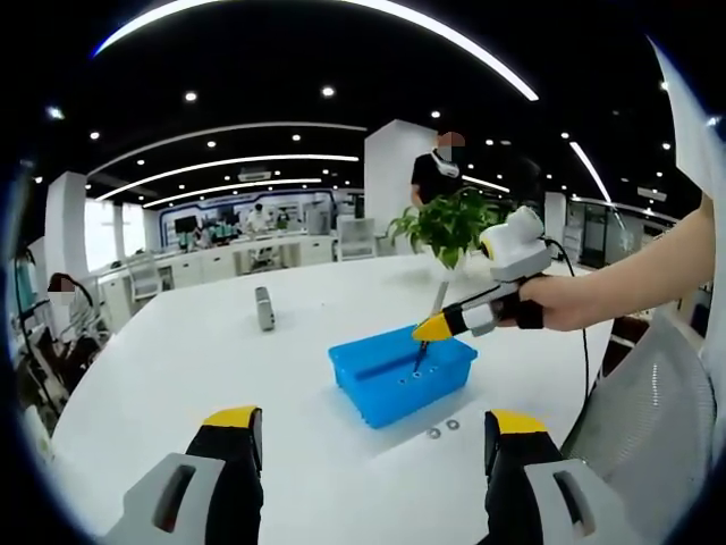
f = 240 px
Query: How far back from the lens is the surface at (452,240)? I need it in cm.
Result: 71.1
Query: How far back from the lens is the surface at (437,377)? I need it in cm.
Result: 26.2
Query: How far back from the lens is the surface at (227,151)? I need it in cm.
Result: 337.2
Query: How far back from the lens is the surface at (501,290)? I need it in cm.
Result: 22.8
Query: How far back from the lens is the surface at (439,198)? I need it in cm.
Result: 76.7
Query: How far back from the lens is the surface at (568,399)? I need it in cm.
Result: 23.6
